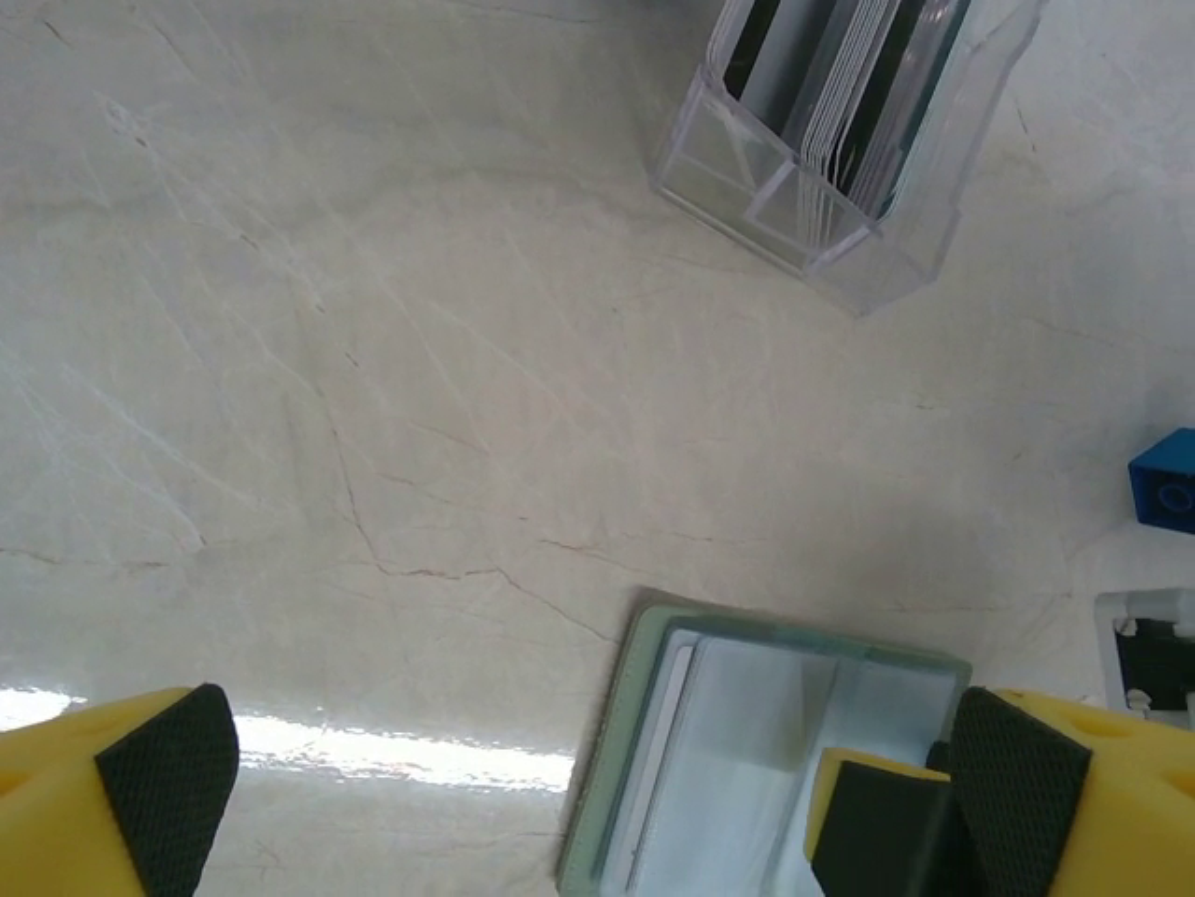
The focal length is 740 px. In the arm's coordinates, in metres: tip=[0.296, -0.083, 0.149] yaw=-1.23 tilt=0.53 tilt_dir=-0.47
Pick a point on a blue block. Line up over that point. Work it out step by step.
Blue block: at (1164, 471)
Where the gripper would land: (412, 530)
Error right in the image ≈ 0.316 m
Error up in the image ≈ 0.003 m
Image right, in the arm's axes = (cos(yaw), sin(yaw)) = (cos(-1.23), sin(-1.23)) = (0.334, -0.942)
Image up, in the arm's axes = (-sin(yaw), cos(yaw)) = (0.942, 0.334)
Move = error right · image right + error up · image up = 0.316 · (0.334, -0.942) + 0.003 · (0.942, 0.334) = (0.108, -0.297) m
Target = tip + move = (0.296, -0.083) + (0.108, -0.297) = (0.404, -0.380) m
Distance to move = √(0.108² + (-0.297)²) = 0.316 m
Lined up before moving (within 0.02 m)? 0.316 ≥ 0.02, so no
